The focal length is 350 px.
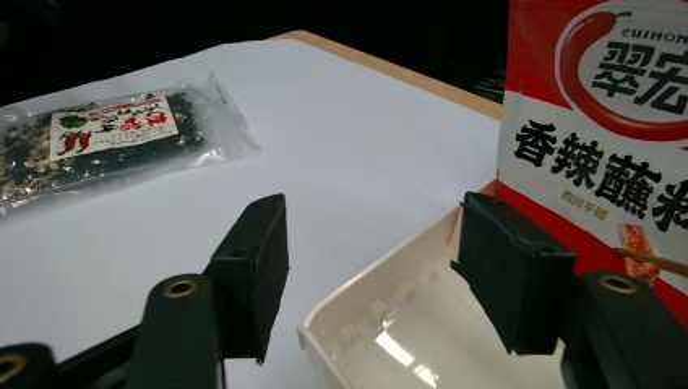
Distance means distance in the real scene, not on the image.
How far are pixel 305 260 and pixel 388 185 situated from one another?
0.116 m

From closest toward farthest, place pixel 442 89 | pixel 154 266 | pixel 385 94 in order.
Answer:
pixel 154 266
pixel 385 94
pixel 442 89

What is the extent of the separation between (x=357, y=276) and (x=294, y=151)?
0.710ft

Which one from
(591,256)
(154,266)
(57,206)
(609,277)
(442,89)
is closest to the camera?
(609,277)

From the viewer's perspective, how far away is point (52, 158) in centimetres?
34.8

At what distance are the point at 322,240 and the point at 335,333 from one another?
0.097m

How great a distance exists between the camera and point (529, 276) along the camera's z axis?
0.232ft

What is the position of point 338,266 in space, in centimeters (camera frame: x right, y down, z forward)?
(-0.4, 5.6, 27.6)

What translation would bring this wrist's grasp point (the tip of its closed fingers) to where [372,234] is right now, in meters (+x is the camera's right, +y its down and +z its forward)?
(0.016, 0.027, 0.188)

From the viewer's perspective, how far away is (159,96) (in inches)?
17.78

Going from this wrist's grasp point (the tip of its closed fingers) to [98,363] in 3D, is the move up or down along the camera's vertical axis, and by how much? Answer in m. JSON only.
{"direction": "down", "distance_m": 0.023}

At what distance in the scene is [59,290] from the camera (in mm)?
264

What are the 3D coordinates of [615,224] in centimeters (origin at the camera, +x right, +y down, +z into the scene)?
(14.3, 1.6, 18.4)

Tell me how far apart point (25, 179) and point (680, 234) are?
19.14 inches

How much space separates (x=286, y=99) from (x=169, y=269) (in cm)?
28.0

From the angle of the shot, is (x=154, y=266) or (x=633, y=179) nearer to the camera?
(x=633, y=179)

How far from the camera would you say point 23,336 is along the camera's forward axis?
238mm

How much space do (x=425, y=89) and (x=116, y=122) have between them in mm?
395

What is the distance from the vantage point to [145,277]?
270 millimetres

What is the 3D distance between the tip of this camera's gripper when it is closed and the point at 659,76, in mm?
147

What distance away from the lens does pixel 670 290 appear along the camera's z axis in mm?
165

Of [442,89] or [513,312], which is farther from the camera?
[442,89]

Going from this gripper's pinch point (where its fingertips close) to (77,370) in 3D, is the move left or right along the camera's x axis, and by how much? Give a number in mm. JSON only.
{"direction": "left", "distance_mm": 54}

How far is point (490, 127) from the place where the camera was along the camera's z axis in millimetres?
421

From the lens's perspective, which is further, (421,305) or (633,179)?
(421,305)

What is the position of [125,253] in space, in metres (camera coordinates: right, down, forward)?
(-0.179, 0.049, 0.288)

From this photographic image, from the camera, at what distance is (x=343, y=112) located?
450mm
